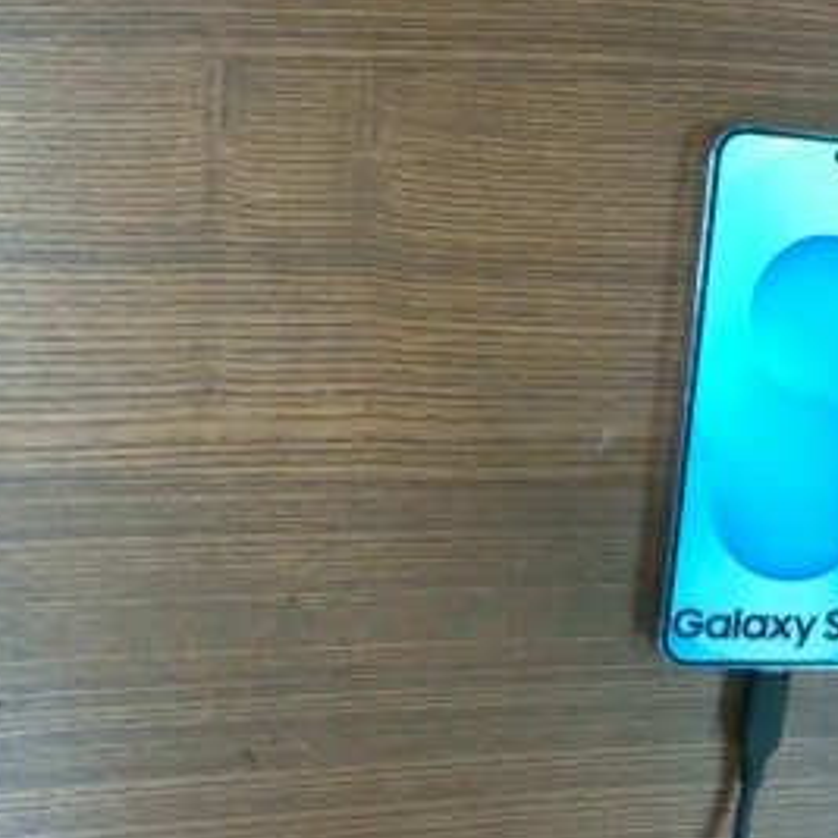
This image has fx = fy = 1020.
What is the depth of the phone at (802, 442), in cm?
27.7
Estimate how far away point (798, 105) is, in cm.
27.0
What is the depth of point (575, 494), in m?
0.273
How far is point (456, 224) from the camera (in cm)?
25.8
